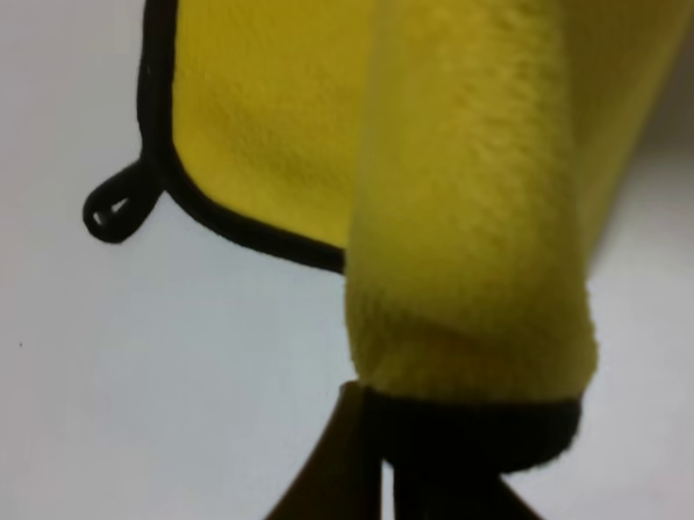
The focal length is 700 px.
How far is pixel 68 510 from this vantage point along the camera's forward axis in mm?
323

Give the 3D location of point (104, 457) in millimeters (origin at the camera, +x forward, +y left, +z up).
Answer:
(305, 103, -84)

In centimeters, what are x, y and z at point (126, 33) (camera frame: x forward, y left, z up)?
(25.0, 7.7, 8.0)

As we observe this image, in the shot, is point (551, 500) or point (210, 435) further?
point (210, 435)

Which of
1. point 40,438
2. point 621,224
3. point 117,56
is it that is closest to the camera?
point 621,224

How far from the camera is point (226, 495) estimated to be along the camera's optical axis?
0.916ft

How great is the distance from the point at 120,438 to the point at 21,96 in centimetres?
14.3

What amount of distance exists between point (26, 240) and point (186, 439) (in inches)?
4.17

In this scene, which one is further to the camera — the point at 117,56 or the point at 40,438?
the point at 40,438

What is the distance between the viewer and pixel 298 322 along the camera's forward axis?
24.6 centimetres

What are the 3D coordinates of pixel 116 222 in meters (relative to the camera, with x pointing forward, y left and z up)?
(0.271, 0.087, 0.014)

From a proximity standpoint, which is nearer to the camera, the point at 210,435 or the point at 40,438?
the point at 210,435

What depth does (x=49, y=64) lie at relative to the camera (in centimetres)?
26.9

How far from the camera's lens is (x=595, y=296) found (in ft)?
0.659

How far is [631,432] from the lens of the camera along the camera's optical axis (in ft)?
0.674

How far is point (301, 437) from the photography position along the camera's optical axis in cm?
25.7

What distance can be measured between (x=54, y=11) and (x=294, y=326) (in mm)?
146

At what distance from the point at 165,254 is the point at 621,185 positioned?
0.161 meters

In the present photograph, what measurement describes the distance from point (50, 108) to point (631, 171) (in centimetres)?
21.0

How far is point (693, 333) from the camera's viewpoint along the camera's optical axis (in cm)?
19.2

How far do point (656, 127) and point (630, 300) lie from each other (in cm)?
4.8

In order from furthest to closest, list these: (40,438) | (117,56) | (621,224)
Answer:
(40,438)
(117,56)
(621,224)

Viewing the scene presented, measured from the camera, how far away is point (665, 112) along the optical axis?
0.595 ft
